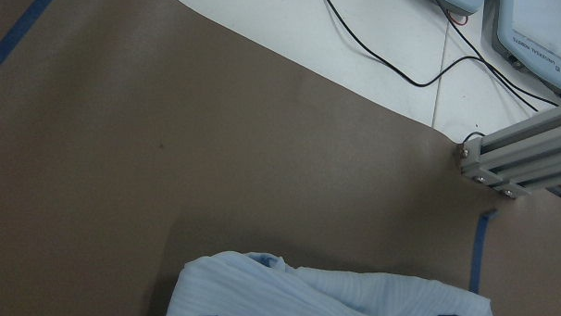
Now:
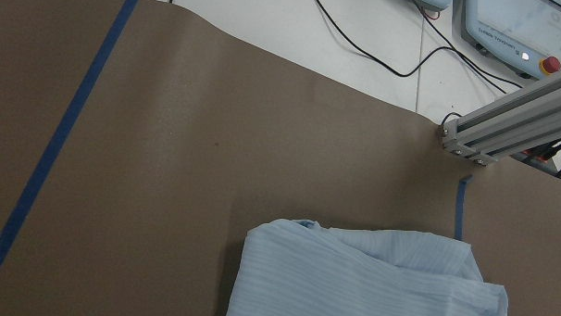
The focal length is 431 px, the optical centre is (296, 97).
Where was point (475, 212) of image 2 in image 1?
[498, 258]
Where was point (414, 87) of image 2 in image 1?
[431, 99]
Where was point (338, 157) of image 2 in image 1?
[323, 174]
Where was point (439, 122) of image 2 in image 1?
[459, 141]
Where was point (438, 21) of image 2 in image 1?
[465, 27]
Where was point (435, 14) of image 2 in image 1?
[462, 19]
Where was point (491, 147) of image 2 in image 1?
[522, 176]
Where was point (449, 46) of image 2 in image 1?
[477, 56]
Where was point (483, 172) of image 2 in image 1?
[511, 207]
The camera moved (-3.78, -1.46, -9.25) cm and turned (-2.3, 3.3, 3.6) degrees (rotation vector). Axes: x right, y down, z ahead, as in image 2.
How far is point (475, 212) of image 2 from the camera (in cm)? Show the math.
In image 1: (498, 258)
Lens distortion: small
Without the rotation = (498, 258) rotated by (2.3, -3.3, -3.6) degrees = (475, 223)
Disparity in y = 223 - 212 = 11 px
Pixels from centre = 223 - 97 = 126 px
Depth = (focal length * move down - pixels from centre * move ahead) / disparity = (431 * (-1.46) - 126 * (-9.25)) / 11 = (-629.26 - (-1165.5)) / 11 = 536.24 / 11 = 48.7 cm
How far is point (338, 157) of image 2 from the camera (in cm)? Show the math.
In image 1: (323, 174)
Lens distortion: small
Without the rotation = (323, 174) rotated by (2.3, -3.3, -3.6) degrees = (302, 155)
Disparity in x = 302 - 338 = -36 px
Pixels from centre = 302 - 296 = 6 px
Depth = (focal length * move right - pixels from centre * move ahead) / disparity = (431 * (-3.78) - 6 * (-9.25)) / (-36) = (-1629.18 - (-55.5)) / (-36) = -1573.68 / (-36) = 43.7 cm
